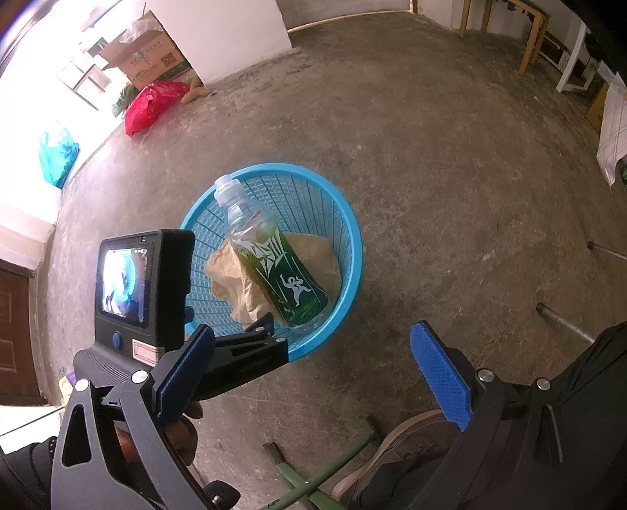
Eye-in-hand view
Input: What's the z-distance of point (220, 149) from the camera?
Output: About 626 millimetres
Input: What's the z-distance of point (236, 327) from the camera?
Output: About 342 millimetres
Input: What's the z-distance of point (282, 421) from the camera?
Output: About 411 millimetres
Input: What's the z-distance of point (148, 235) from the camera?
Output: About 115 millimetres
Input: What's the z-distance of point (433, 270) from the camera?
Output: About 436 millimetres
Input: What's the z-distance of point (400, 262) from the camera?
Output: About 453 millimetres
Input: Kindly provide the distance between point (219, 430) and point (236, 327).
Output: About 320 millimetres
